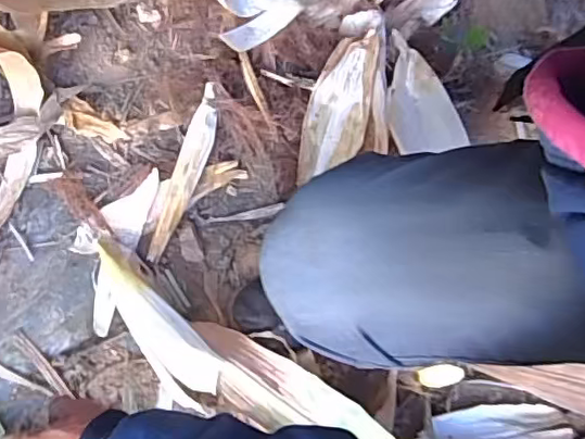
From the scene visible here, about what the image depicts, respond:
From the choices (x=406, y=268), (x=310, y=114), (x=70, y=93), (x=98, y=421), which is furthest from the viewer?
(x=310, y=114)

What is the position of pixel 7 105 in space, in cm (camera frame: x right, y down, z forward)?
(-36.4, -14.4, 74.3)

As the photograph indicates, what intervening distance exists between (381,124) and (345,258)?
1.563 feet

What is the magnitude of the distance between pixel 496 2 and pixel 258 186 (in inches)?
15.98

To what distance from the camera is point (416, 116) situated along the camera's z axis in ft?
2.773

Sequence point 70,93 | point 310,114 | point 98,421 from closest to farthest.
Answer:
point 98,421 → point 70,93 → point 310,114

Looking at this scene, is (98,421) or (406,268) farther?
(98,421)

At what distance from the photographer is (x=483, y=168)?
391 mm

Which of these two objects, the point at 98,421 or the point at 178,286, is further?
the point at 178,286

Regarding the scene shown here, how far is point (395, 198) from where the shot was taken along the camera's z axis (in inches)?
13.85

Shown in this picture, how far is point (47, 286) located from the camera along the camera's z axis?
0.749 meters

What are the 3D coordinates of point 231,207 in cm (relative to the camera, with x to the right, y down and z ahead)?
(-8.0, -1.7, 80.2)

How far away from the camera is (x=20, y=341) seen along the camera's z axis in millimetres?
735

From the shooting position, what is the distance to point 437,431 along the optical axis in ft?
2.713

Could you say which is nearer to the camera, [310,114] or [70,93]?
[70,93]

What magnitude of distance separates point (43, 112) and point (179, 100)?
17.7 centimetres

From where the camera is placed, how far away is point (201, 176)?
2.543 ft

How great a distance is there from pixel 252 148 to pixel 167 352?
0.275 m

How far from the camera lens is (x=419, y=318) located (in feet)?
1.164

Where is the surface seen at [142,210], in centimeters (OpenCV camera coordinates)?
(-18.9, -1.2, 76.6)

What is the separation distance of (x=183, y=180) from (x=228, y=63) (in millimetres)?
154

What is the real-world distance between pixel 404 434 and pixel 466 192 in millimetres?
535

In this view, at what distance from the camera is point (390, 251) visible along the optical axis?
34.0cm
